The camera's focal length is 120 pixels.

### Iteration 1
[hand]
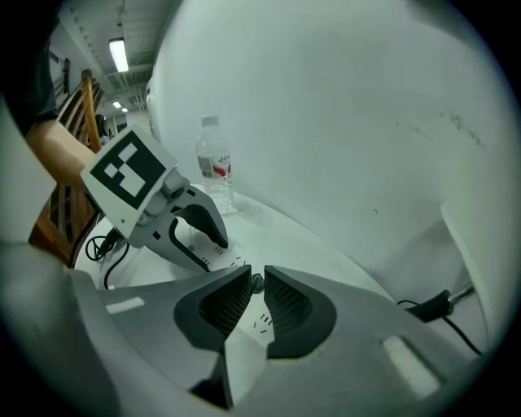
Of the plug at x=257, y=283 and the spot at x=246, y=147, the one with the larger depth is the spot at x=246, y=147.
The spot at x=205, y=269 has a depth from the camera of 15.4 centimetres.
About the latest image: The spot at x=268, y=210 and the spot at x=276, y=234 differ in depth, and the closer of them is the spot at x=276, y=234.

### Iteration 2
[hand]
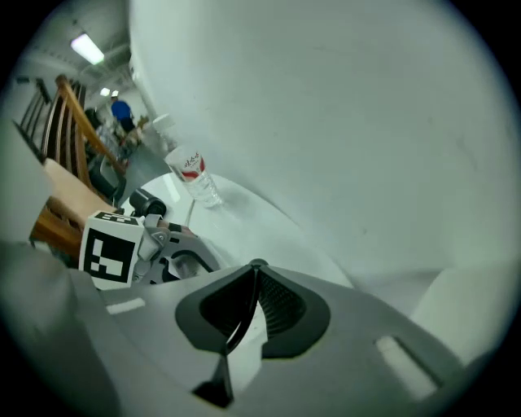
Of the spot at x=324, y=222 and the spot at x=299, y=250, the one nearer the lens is the spot at x=324, y=222.
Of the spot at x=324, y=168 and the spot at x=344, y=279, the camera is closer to the spot at x=324, y=168.
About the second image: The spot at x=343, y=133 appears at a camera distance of 9.9 centimetres.
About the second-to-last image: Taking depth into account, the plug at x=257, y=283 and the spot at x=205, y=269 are 7.7 centimetres apart.
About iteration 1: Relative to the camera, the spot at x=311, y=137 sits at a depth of 19.8 centimetres.
